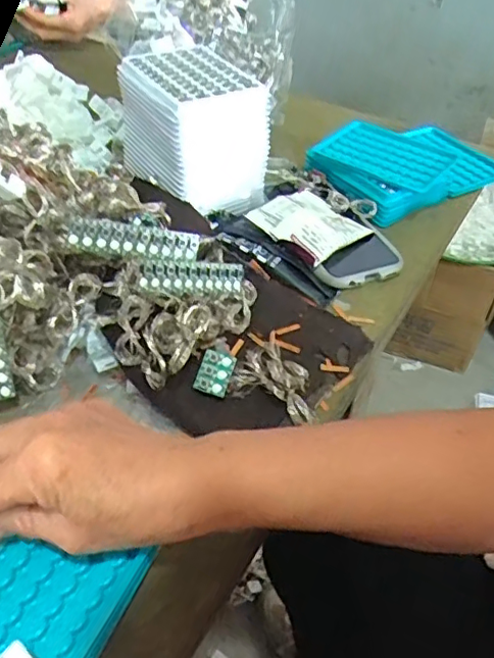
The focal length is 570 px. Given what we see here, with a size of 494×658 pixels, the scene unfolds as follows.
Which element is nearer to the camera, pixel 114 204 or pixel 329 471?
pixel 329 471

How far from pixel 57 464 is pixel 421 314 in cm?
118.5

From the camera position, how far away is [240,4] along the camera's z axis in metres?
0.957

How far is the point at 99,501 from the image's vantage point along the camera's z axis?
265 mm

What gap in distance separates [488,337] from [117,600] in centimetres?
128.5

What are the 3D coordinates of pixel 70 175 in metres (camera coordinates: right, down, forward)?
(-0.133, -0.116, 0.436)

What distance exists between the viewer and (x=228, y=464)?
0.944 ft

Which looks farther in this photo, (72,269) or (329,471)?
(72,269)

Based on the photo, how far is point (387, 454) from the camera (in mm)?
302

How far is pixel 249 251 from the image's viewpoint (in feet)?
1.661

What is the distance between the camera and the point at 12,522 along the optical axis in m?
0.286

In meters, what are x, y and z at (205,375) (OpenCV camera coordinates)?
(-0.028, 0.032, 0.391)

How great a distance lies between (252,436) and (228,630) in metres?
0.776

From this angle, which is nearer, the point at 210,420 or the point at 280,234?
the point at 210,420

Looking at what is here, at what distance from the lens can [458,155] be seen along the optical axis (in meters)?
0.643

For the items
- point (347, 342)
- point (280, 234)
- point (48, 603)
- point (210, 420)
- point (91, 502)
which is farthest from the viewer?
point (280, 234)

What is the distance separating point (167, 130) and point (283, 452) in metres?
0.320

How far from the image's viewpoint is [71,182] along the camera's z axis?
0.437m

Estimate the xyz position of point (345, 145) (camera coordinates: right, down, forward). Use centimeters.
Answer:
(10.8, -20.1, 62.3)

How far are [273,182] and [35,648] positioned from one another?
45.1 centimetres

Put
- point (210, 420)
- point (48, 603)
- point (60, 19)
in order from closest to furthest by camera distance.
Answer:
point (48, 603)
point (210, 420)
point (60, 19)

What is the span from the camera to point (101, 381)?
0.422m

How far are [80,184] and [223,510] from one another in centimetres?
28.4
